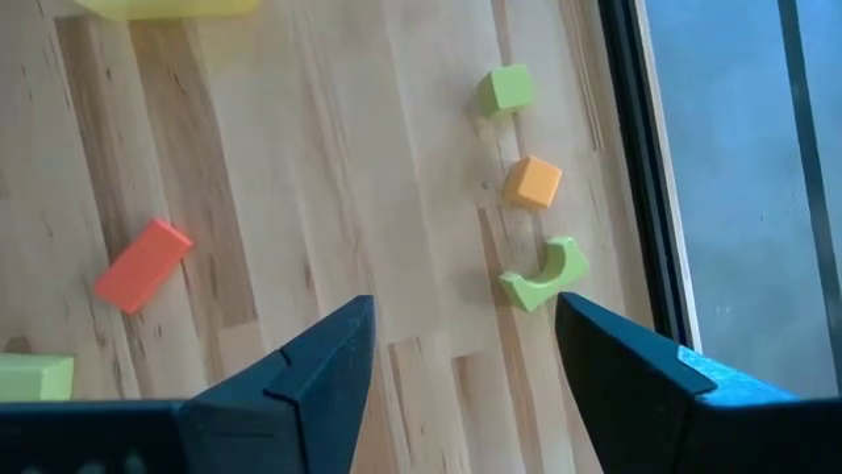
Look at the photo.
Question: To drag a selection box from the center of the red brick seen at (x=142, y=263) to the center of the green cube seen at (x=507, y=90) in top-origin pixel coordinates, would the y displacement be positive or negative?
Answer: negative

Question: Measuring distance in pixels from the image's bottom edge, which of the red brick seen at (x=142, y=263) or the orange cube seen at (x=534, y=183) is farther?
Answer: the orange cube

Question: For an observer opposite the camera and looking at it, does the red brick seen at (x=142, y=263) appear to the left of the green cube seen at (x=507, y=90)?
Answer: no

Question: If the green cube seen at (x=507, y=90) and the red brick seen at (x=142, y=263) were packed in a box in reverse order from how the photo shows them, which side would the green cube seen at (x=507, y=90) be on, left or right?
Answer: left

